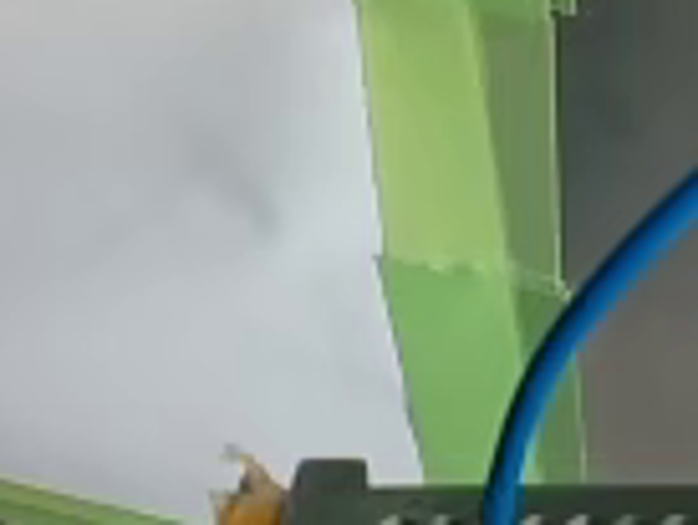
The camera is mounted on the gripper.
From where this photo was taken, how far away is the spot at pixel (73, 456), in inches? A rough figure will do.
18 inches
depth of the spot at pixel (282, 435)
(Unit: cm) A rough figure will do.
40 centimeters
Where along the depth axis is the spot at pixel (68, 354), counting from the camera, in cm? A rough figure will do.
42 centimeters
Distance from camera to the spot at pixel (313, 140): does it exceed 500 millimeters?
no
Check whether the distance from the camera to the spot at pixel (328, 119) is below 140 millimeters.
no
